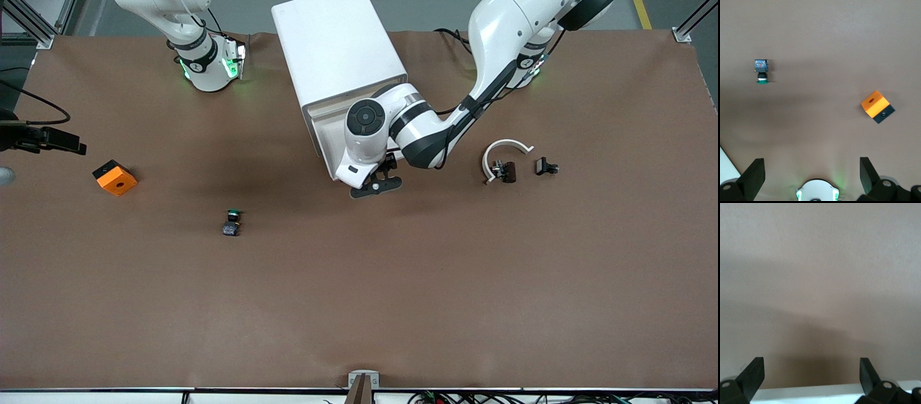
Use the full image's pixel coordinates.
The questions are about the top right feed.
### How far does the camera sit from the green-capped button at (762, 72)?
53.1 centimeters

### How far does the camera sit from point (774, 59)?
53.6 centimeters

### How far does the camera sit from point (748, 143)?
65.1 centimeters

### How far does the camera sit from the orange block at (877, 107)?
50.6 centimeters

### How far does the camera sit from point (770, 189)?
73.7 centimeters

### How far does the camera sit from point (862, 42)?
51.0 centimeters

